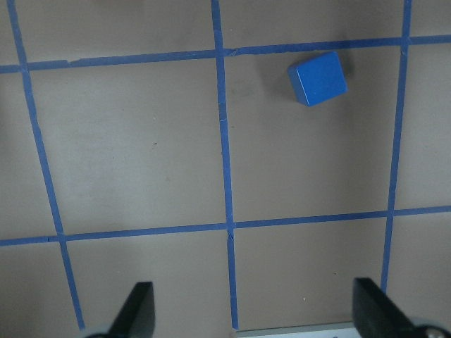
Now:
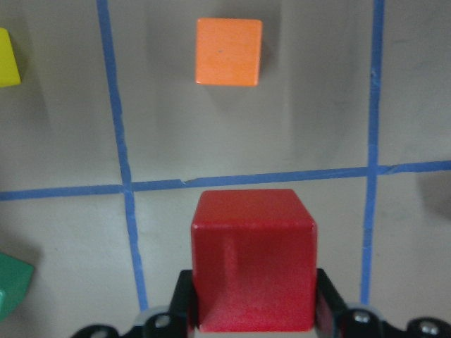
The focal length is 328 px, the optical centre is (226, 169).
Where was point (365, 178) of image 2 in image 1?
[214, 59]
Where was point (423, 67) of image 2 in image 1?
out of view
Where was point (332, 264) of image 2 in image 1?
[197, 135]
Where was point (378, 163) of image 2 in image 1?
[223, 46]
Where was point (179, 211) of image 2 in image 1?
[67, 88]
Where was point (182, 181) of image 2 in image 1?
[67, 61]
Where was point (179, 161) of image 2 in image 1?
[63, 44]
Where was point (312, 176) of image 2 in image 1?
[172, 57]
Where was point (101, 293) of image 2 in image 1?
[8, 164]
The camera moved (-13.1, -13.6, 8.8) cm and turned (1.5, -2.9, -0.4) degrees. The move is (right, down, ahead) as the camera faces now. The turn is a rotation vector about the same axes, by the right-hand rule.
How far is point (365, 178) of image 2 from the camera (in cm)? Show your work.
Same point in image 1: (214, 59)
Lens distortion: small
Corrected for the turn = (214, 59) rotated by (-1.5, 2.9, 0.4) degrees = (231, 69)
Shift in x = 231 − 365 = -134 px
Pixels from centre = 231 − 226 = 5 px
Depth = (focal length × move right − pixels from centre × move ahead) / shift = (328 × (-13.1) − 5 × 8.8) / (-134) = (-4296.8 − 44) / (-134) = -4340.8 / (-134) = 32.4 cm
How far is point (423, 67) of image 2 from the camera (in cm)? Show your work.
Same point in image 1: out of view, so can't triangulate
Depth ≈ 29.7 cm
